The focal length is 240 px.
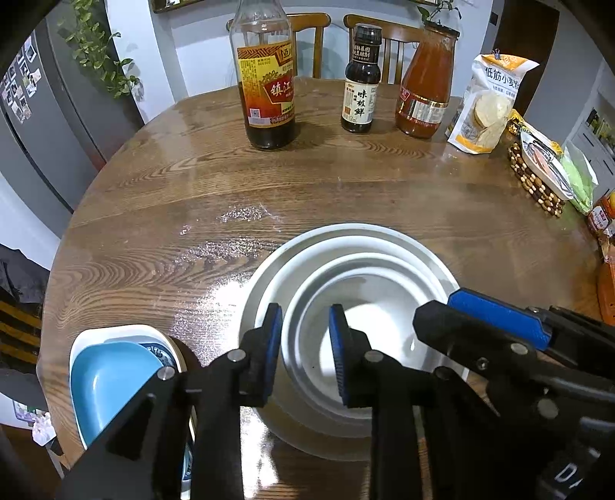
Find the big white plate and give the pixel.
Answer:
[261, 269]

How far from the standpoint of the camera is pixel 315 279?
122 mm

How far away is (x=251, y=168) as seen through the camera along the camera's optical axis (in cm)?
25.9

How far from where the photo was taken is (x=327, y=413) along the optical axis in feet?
0.314

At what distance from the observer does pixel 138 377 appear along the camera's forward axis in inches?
5.27

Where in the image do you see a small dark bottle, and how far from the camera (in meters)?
(359, 84), 0.230 meters

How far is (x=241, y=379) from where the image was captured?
7.0cm

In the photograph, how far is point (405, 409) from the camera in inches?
2.04

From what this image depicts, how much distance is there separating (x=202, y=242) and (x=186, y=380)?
0.166 meters

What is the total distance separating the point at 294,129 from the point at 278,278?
0.226 m

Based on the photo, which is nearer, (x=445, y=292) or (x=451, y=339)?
(x=451, y=339)

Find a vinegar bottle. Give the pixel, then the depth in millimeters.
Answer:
(266,89), 197 millimeters

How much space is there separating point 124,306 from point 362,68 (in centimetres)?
36.9

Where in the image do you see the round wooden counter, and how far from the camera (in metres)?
(346,192), 0.241 metres

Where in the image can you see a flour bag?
(488, 107)

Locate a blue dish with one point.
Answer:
(112, 380)

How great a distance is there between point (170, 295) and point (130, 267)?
0.067 m

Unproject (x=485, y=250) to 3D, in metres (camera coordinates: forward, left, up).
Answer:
(0.209, -0.196, 0.001)

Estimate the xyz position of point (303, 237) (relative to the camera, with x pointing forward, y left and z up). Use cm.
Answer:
(14.4, 0.3, 0.9)

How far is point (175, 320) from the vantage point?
17.4 centimetres

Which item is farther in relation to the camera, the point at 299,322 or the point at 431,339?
the point at 299,322

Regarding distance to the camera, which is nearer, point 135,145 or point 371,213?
point 371,213

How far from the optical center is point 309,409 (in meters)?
0.097
